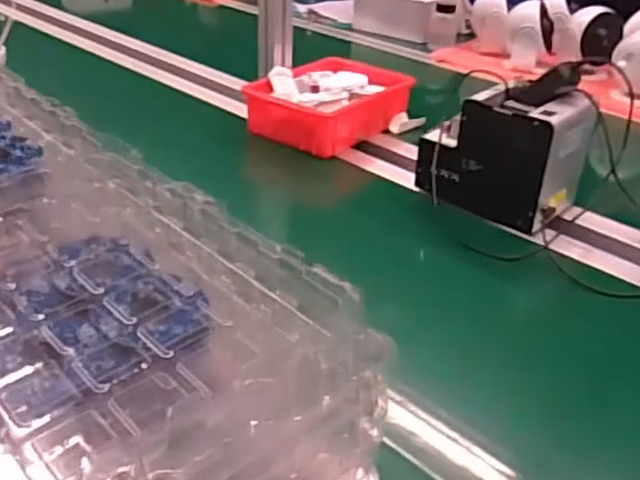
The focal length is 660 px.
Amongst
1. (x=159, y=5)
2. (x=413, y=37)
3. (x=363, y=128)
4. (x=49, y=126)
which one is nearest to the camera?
(x=49, y=126)

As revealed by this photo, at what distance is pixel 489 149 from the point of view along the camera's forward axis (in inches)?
31.28

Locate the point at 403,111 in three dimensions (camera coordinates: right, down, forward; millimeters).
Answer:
(139, -213, 1094)

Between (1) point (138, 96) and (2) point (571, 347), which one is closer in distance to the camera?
(2) point (571, 347)

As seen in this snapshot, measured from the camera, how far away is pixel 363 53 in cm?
170.4

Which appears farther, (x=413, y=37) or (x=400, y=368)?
(x=413, y=37)

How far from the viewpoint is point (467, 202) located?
83.4cm

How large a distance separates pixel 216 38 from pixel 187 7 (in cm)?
14.5

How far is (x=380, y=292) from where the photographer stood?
1.084 metres

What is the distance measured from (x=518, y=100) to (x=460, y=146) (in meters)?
0.090

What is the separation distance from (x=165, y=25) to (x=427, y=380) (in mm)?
1796

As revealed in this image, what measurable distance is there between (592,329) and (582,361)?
0.055 meters

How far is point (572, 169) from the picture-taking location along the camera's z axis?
0.825 m

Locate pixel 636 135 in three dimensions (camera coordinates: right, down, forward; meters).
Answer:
(0.658, -0.219, 1.371)

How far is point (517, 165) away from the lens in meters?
0.772

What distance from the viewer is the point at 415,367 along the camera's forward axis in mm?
1061

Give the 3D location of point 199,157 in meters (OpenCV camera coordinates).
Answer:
(-0.229, -0.157, 1.249)

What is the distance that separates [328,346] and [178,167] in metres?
0.976

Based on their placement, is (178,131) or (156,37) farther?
(156,37)

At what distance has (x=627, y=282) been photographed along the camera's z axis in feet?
2.393

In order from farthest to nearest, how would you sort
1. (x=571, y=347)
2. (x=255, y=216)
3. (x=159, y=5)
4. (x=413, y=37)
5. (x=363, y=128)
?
1. (x=159, y=5)
2. (x=413, y=37)
3. (x=255, y=216)
4. (x=363, y=128)
5. (x=571, y=347)

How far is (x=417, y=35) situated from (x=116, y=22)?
152.7cm

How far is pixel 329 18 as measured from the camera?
1.735m
